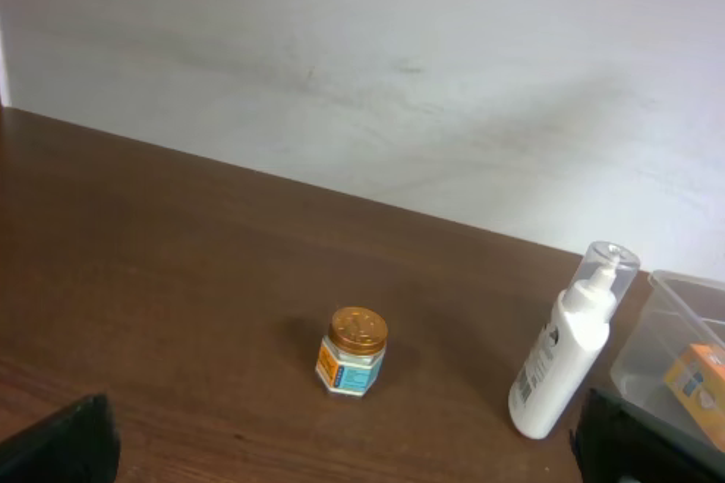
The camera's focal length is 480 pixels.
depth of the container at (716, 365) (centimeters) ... 30.7
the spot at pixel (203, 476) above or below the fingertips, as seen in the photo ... below
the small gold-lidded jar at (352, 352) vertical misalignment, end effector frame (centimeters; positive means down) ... 12.0
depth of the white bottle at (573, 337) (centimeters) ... 28.1
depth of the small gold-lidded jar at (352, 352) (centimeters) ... 30.2
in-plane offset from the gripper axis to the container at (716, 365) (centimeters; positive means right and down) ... [23.8, 13.1]
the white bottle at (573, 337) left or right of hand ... right
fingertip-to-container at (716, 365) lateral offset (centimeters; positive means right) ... 23.8
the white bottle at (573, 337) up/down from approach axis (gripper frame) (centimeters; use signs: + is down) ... 9.9
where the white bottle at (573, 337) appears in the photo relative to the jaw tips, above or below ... above
